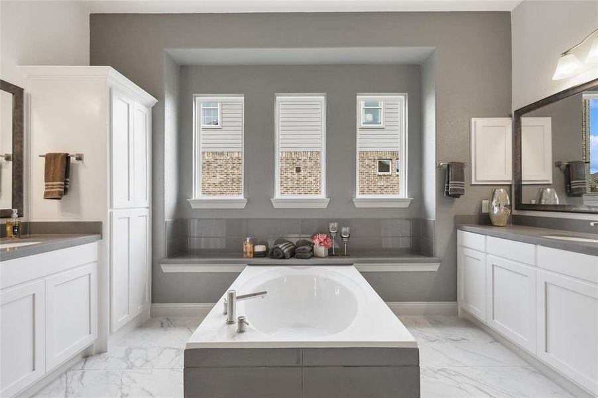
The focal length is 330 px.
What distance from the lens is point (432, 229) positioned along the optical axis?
3221 mm

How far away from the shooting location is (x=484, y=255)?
267cm

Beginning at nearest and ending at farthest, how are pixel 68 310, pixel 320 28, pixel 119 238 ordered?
pixel 68 310
pixel 119 238
pixel 320 28

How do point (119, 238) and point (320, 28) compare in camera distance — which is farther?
point (320, 28)

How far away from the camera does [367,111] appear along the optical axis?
3.54m

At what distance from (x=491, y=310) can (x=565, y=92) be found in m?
1.73

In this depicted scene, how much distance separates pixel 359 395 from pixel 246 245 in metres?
2.04

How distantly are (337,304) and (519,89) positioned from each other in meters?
2.57

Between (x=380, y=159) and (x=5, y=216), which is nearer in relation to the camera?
(x=5, y=216)

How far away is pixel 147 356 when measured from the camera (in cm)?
238

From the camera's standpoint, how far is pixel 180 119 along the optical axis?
350cm

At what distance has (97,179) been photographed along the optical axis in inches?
95.0

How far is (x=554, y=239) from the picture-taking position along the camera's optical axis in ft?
6.56

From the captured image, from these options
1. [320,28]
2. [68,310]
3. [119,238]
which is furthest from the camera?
[320,28]

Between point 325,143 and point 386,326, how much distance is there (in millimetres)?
2222

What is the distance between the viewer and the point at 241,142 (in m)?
3.52

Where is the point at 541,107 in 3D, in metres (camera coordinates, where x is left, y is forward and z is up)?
(-2.01, 2.78, 0.76)

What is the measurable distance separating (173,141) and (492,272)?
307cm

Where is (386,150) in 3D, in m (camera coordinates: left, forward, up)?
(-0.92, 3.54, 0.51)

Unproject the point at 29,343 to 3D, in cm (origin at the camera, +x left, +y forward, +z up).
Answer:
(147, 182, -79)

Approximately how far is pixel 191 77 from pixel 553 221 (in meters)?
3.56

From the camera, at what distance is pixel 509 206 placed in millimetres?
2979

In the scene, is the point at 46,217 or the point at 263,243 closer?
the point at 46,217
